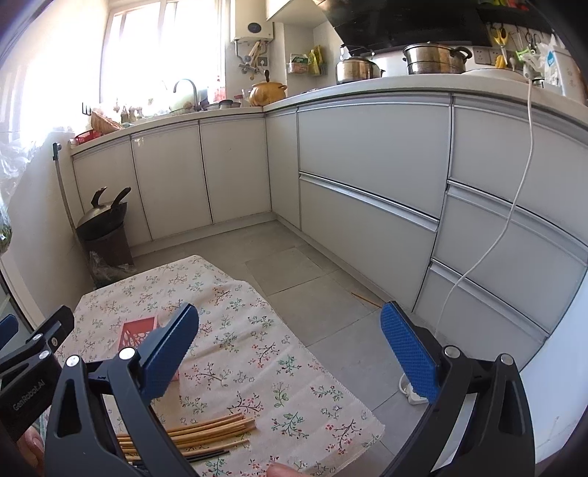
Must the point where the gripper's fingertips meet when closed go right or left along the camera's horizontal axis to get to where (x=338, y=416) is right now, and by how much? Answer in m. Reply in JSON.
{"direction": "right", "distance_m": 0.069}

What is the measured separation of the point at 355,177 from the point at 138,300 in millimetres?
760

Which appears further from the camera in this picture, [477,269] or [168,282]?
[168,282]

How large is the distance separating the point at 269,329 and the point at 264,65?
6.476 feet

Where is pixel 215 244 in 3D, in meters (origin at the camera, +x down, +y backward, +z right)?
(0.009, -1.307, -0.444)

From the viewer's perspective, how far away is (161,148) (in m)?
1.01

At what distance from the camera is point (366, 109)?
57.8cm

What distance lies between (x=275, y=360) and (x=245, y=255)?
2.882 ft

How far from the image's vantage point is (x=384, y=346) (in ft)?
2.07

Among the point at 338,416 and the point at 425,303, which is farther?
the point at 425,303

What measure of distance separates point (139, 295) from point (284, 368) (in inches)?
16.77

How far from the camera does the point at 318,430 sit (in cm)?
23.4

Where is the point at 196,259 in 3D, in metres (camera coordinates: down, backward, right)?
(0.050, -0.647, -0.283)

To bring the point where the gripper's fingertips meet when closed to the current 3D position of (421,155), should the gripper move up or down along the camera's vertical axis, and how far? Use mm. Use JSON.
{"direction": "up", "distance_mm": 260}

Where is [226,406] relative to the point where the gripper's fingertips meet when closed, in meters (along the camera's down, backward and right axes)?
(0.215, -0.144, -0.100)

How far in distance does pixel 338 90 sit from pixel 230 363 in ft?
2.69

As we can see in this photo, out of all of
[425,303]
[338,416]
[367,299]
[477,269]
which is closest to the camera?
[338,416]

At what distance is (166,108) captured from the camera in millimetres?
1342

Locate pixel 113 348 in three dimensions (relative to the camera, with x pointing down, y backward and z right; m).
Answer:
(0.228, -0.336, -0.380)

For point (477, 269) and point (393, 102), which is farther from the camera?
point (393, 102)

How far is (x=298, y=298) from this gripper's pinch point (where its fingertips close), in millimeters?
764

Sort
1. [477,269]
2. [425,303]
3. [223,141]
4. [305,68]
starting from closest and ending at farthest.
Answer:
[477,269] < [425,303] < [223,141] < [305,68]

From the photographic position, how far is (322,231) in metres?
1.02

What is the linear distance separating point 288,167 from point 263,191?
12.95 inches

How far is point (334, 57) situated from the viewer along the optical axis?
118.9cm

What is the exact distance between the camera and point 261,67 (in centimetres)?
146.5

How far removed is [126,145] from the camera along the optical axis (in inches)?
35.45
